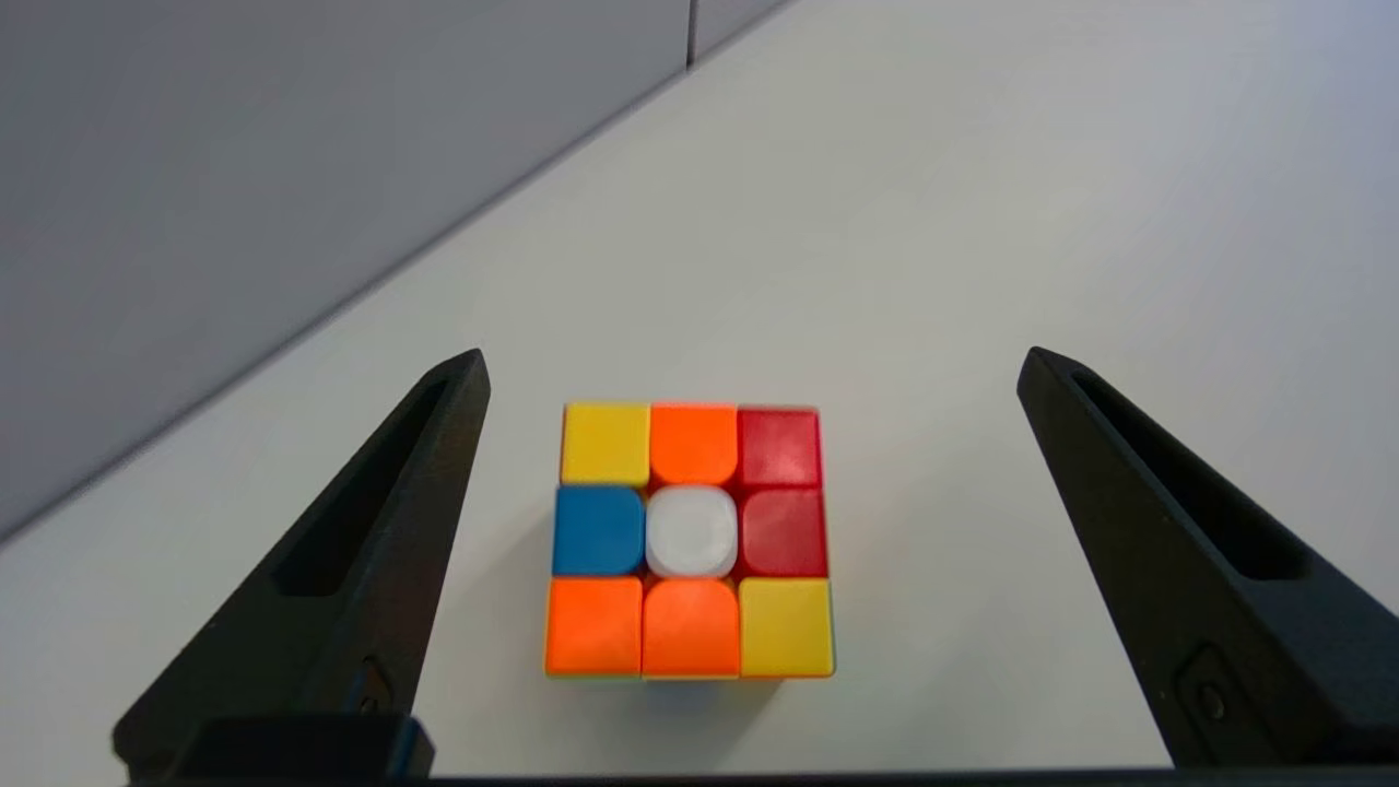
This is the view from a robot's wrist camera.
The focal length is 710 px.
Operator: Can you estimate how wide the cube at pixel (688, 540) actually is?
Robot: I'd put it at 0.057 meters.
